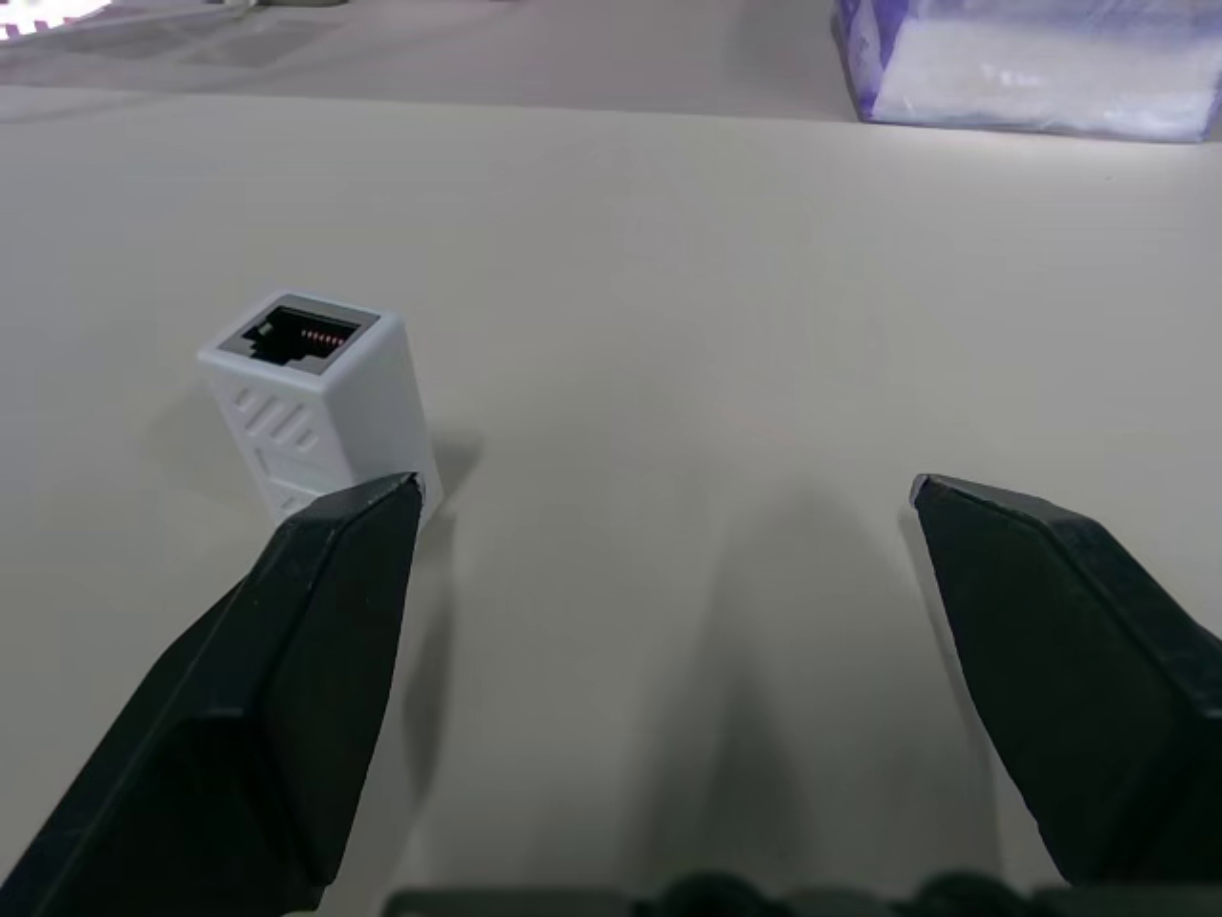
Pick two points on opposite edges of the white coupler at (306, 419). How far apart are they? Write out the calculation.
Physical size ≈ 2.5 cm
Endpoints: (233, 437), (419, 393)
Size in the image = sqrt((419 - 233)^2 + (437 - 393)^2) = 191 px
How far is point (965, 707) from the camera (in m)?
0.091
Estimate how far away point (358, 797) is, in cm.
7.8
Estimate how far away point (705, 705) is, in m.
0.093
